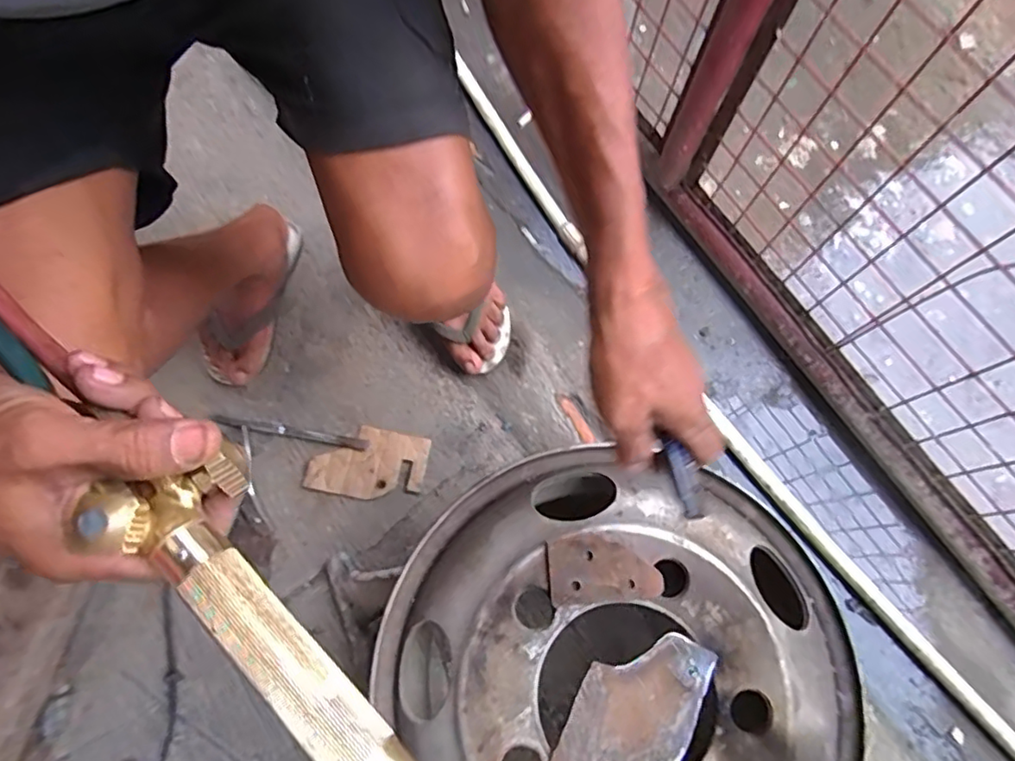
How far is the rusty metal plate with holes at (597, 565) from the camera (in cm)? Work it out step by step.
Opposite edges: (548, 582), (660, 572)
True size ≈ 9.8 cm
Size in the image = √((660 - 548)² + (582 - 572)²) = 112 px
Focal length ≈ 580 px
Distance from the camera = focal length · true size / size in the image = 580 · 9.8 / 112 = 50.8 cm
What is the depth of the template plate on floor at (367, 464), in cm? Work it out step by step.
Opposite edges: (308, 461), (422, 484)
True size ≈ 14.8 cm
Size in the image = √((422 - 308)² + (484 - 461)²) = 116 px
Distance from the camera = focal length · true size / size in the image = 580 · 14.8 / 116 = 74.0 cm
